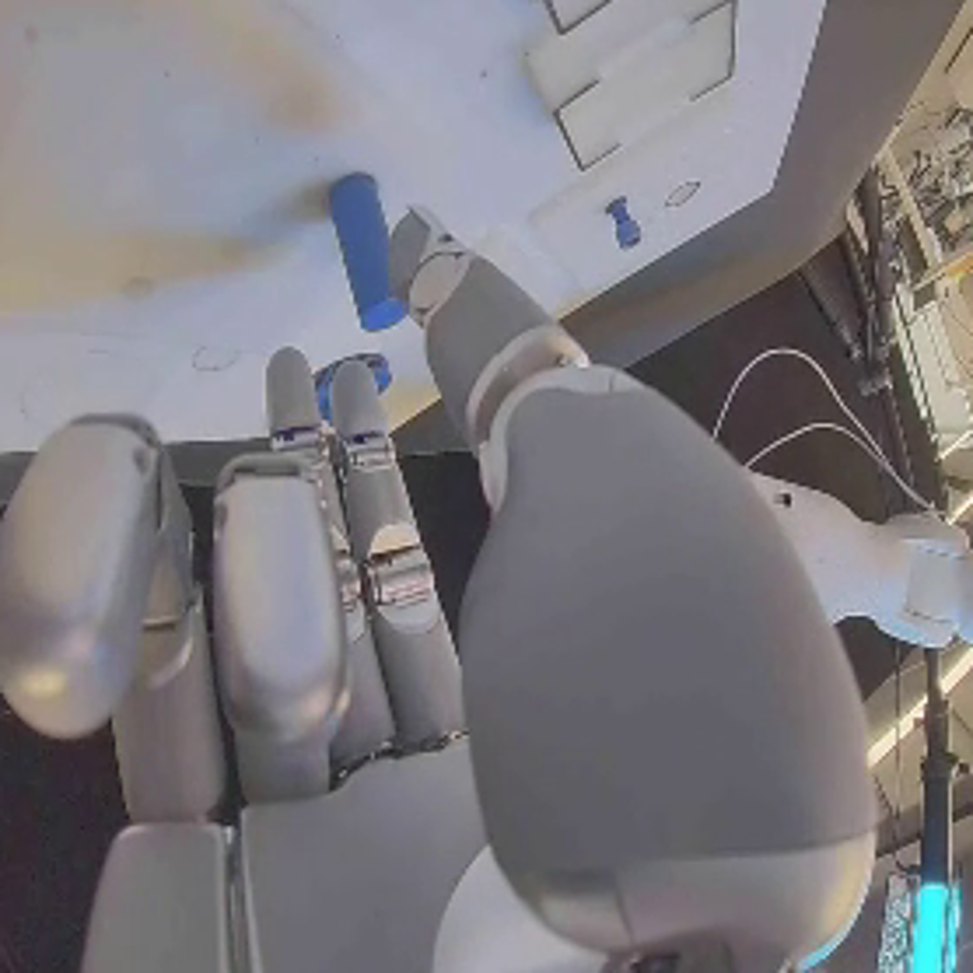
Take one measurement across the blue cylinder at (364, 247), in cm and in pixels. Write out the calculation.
True span ≈ 4.4 cm
Edge pixels: (347, 176), (385, 328)
Span in pixels = √((385 - 347)² + (328 - 176)²) = 157 px
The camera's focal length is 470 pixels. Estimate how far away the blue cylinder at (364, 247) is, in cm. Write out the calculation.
Distance from the camera = focal length × true span / span in pixels = 470 × 4.4 / 157 = 13.2 cm
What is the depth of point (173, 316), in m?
0.165
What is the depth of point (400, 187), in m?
0.167
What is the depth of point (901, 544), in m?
0.381
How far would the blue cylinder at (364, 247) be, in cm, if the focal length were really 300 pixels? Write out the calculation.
Distance from the camera = focal length × true span / span in pixels = 300 × 4.4 / 157 = 8.4 cm
